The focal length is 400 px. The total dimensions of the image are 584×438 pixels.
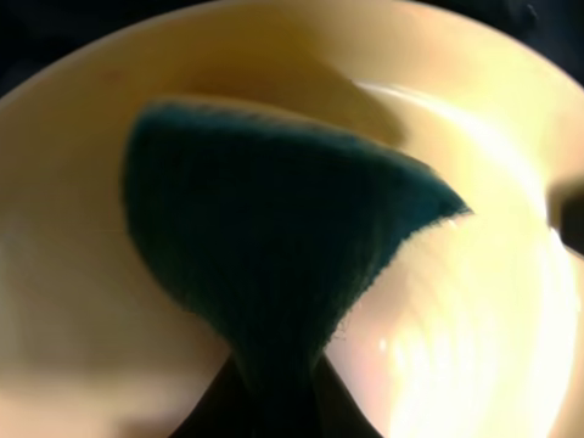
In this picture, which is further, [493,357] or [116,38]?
[493,357]

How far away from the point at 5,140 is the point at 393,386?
0.378ft

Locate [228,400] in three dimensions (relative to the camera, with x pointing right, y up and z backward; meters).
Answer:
(-0.010, -0.030, -0.064)

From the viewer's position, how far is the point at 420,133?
10.1 centimetres

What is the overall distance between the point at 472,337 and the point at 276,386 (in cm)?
7.3

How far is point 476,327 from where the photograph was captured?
0.385 feet

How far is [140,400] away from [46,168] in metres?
0.061

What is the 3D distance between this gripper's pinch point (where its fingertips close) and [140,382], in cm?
3.5

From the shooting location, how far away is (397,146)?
0.102 metres

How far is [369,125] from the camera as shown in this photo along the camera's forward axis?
0.324 ft

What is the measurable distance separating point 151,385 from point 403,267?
74 mm

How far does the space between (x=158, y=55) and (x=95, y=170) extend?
29 millimetres

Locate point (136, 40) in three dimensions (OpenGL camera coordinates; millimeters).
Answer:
(-31, 36, -78)

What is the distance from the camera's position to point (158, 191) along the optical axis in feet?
0.289

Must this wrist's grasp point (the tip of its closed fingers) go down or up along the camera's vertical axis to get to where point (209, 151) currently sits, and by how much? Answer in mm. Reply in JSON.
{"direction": "up", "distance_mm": 49}

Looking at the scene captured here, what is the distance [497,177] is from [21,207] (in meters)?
0.117

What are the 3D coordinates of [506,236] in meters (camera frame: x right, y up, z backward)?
(0.061, -0.005, -0.115)

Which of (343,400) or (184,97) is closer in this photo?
(343,400)

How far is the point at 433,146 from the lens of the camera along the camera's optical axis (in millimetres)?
103

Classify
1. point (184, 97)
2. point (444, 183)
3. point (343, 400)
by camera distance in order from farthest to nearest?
point (444, 183), point (184, 97), point (343, 400)

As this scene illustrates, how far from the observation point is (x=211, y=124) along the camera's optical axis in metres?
0.085

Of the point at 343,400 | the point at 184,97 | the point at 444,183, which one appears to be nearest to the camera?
the point at 343,400

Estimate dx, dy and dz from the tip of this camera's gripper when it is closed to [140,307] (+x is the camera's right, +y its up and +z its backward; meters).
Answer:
(-0.033, 0.012, -0.001)

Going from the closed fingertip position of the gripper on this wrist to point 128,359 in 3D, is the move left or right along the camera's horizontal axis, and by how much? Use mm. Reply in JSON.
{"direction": "left", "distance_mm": 36}

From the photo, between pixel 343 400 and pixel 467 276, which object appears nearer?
pixel 343 400

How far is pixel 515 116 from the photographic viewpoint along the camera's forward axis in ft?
0.331

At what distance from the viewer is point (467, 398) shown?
4.74 inches
